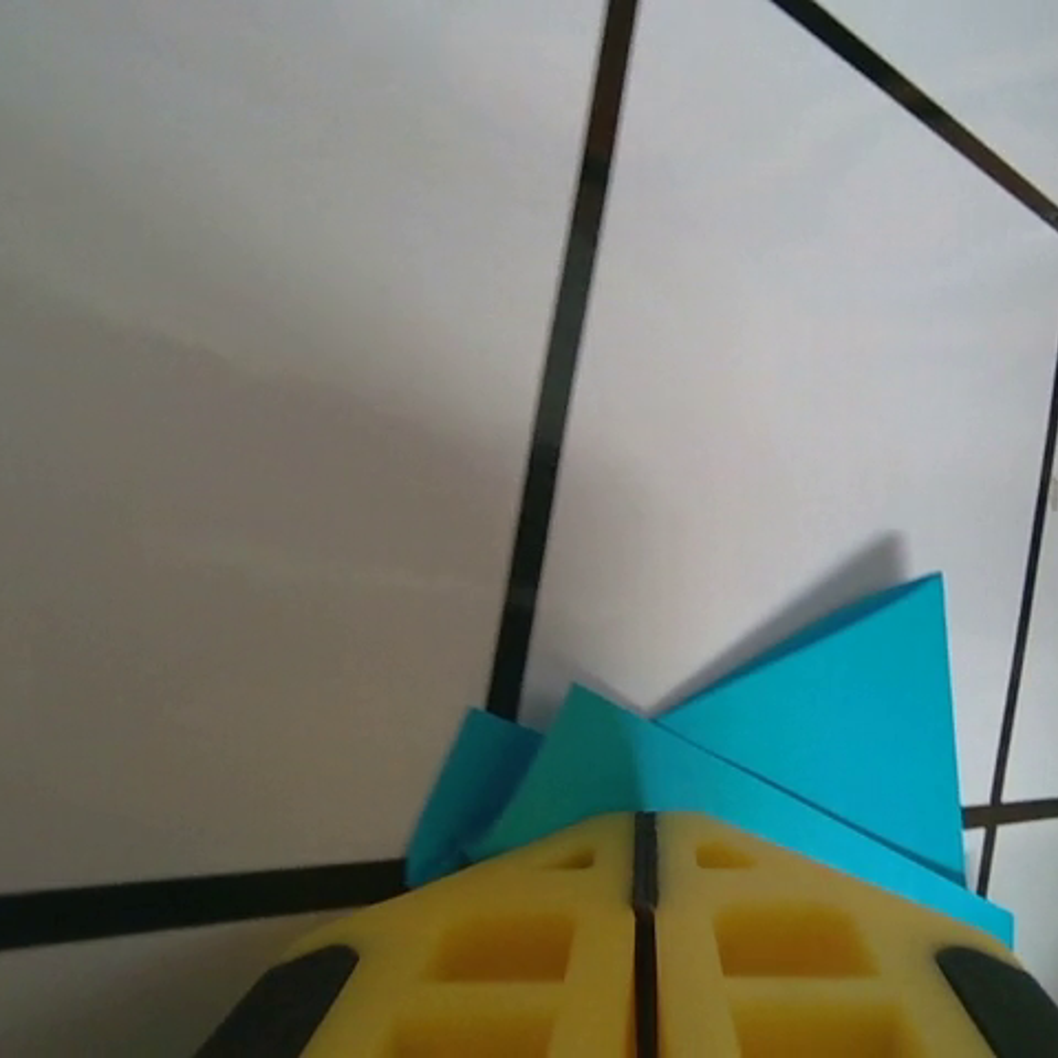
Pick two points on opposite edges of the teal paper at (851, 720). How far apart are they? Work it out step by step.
Real size ≈ 3.5 cm
Endpoints: (809, 801), (925, 579)
Size in pixels = √((925 − 809)² + (801 − 579)²) = 250 px
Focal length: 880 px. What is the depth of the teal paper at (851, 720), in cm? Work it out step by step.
Depth = focal length × real size / size in pixels = 880 × 3.5 / 250 = 12.3 cm
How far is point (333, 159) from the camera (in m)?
0.070
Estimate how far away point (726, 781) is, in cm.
10.0
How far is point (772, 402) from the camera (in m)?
0.105
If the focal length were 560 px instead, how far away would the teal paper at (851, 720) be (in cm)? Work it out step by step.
Depth = focal length × real size / size in pixels = 560 × 3.5 / 250 = 7.8 cm
